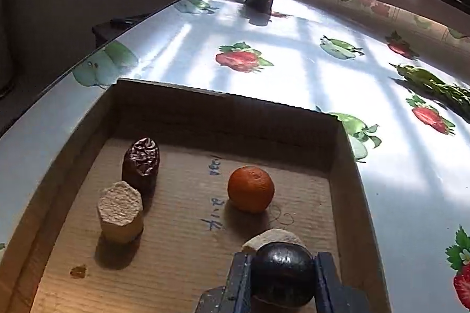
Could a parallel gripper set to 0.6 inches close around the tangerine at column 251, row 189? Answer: no
